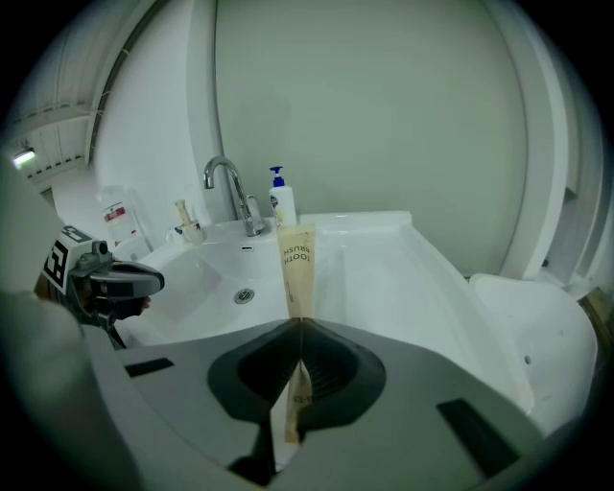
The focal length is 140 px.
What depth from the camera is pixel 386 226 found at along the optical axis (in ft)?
1.332

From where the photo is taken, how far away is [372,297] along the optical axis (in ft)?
0.693

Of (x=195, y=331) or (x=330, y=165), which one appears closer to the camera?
(x=195, y=331)

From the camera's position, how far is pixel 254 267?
1.522ft

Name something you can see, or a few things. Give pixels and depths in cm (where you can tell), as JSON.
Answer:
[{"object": "flat tan toothbrush packet", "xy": [296, 268]}, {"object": "white sink counter", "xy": [383, 259], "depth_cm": 29.3}]

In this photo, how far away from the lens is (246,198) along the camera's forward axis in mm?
431

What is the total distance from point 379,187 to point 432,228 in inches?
12.06

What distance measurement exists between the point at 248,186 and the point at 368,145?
534 millimetres

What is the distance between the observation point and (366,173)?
1.607 feet

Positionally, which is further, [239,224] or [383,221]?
[239,224]

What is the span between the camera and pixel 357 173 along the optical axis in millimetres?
498

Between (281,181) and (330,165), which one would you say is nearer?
(281,181)

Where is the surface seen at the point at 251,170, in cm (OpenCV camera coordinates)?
(-24.0, -34.1, 58.3)

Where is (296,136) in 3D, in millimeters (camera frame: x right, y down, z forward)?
(-33, -425, 482)

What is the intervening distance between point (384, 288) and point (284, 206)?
30.5cm

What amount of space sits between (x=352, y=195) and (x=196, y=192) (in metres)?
0.664

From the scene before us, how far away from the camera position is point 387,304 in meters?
0.193

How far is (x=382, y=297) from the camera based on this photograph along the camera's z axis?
8.14 inches
